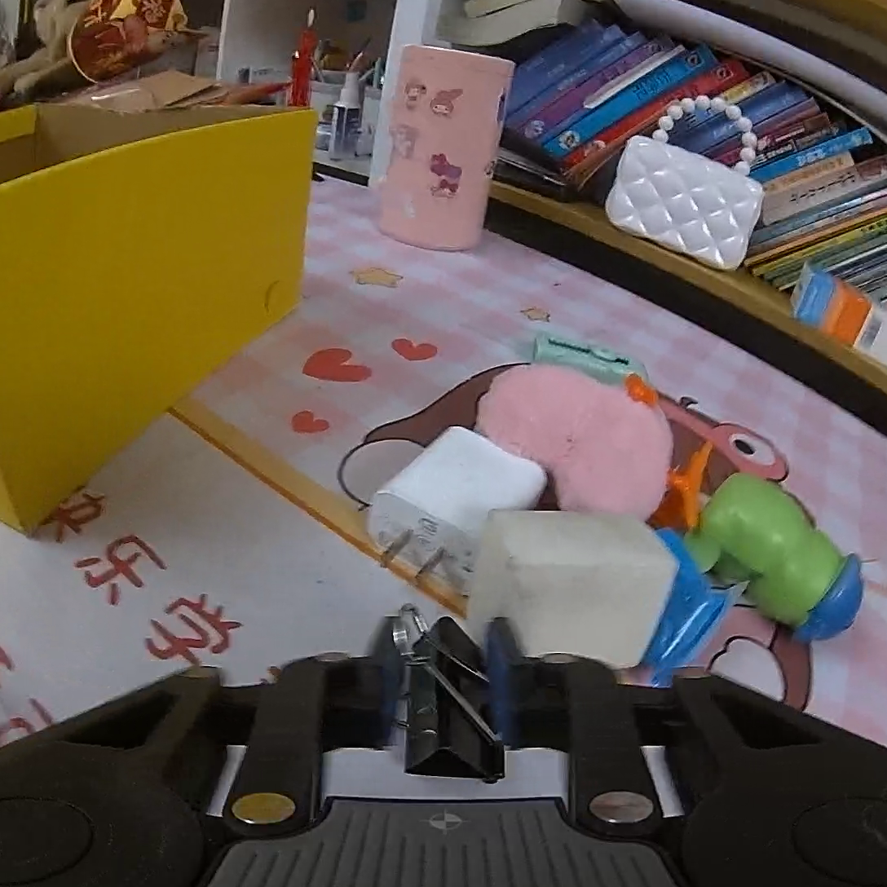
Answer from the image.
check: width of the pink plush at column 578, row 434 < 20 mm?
No.

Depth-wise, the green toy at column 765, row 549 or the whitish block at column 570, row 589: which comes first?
whitish block

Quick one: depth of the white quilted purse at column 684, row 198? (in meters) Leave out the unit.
0.424

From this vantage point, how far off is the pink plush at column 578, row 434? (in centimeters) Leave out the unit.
21.3

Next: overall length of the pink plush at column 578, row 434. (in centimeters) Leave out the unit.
7.5

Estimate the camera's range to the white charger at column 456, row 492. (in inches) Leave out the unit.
7.8

